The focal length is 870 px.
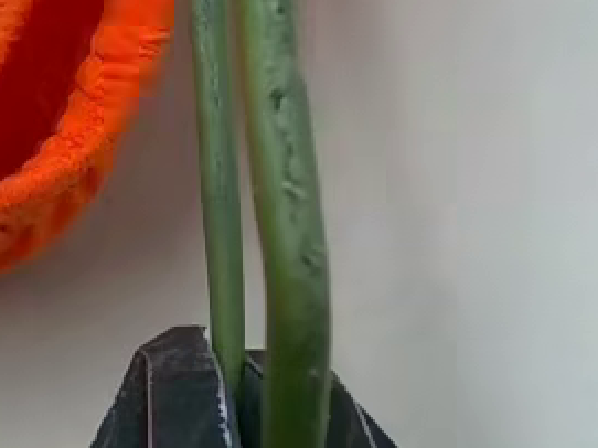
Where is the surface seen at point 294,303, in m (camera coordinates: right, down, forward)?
(0.000, 0.005, 0.059)

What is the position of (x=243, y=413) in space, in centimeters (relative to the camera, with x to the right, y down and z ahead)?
(-0.5, 1.6, 7.3)

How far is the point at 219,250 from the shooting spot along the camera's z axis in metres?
0.09

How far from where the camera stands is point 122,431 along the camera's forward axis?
71 millimetres

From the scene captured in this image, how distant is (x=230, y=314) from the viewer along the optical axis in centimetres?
8.2

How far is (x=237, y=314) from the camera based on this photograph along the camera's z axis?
82mm

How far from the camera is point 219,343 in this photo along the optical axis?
0.07 meters

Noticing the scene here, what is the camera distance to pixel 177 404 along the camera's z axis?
0.07 m

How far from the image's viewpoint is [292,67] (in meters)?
0.06

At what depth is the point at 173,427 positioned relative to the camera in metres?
0.07

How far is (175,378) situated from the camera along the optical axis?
0.07 m
